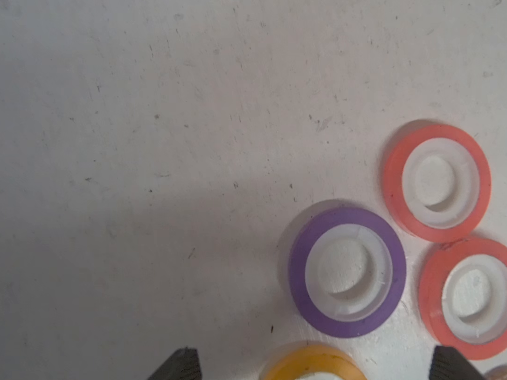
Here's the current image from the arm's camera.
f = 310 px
1. From where this photo was taken, how far away is the purple tape roll at pixel 349,313, in cm?
Approximately 14.4 centimeters
2. Is the purple tape roll at pixel 349,313 small enough across to fit a 4 centimeters opening? True or false?
False
3. Say the depth of the yellow-orange tape roll at pixel 302,371. Use cm.
Approximately 13.5 centimeters
